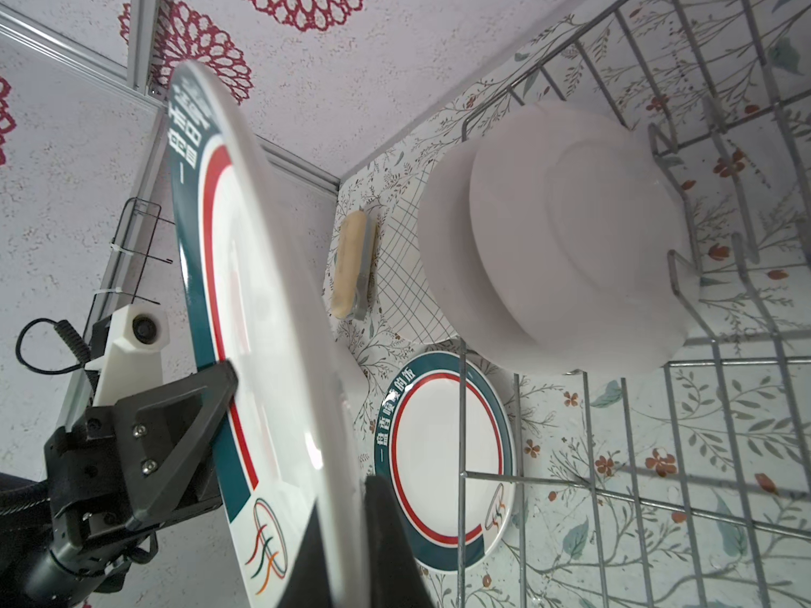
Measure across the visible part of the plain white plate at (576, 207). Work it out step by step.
Actual span ≈ 16.7 cm
Opposite edges: (541, 103), (624, 374)
Span in pixels = √((624 - 541)² + (374 - 103)²) = 283 px
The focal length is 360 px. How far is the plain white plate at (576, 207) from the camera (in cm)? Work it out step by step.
Depth = focal length × actual span / span in pixels = 360 × 16.7 / 283 = 21.2 cm
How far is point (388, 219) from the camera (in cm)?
61.3
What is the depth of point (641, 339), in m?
0.211
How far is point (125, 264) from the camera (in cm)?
61.1
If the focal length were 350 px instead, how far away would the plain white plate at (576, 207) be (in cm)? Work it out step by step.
Depth = focal length × actual span / span in pixels = 350 × 16.7 / 283 = 20.7 cm
